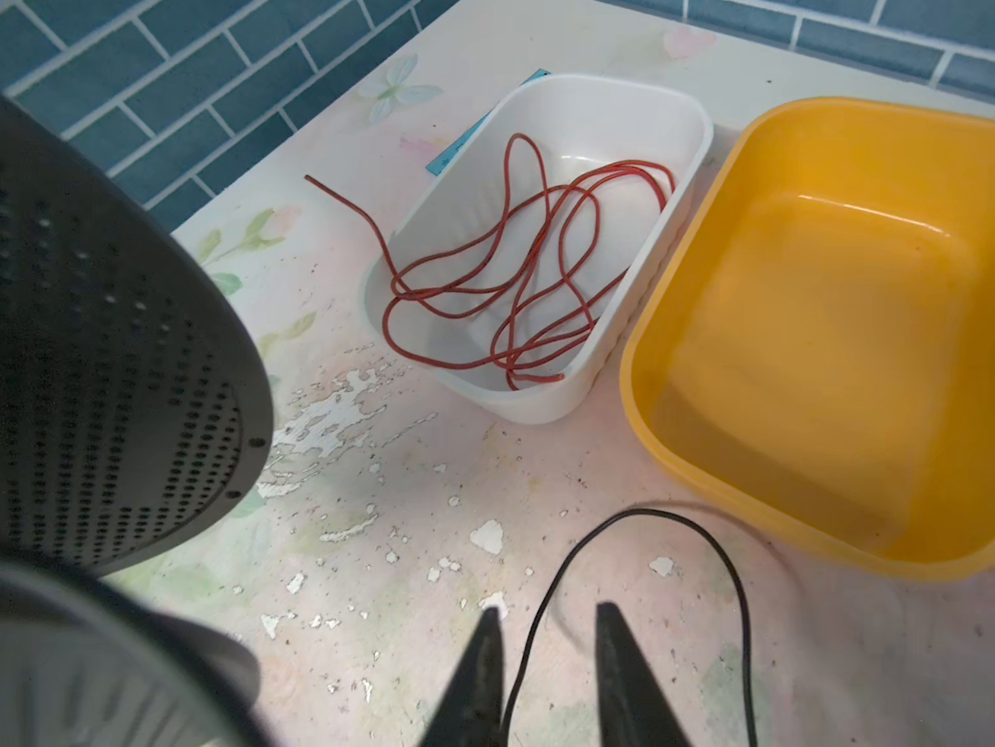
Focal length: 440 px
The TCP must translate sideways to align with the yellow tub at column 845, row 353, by 184 mm to the right.
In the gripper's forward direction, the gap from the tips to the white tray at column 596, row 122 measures 333 mm.
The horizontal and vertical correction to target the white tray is 46 mm to the right and 102 mm up.
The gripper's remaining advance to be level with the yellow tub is 177 mm.
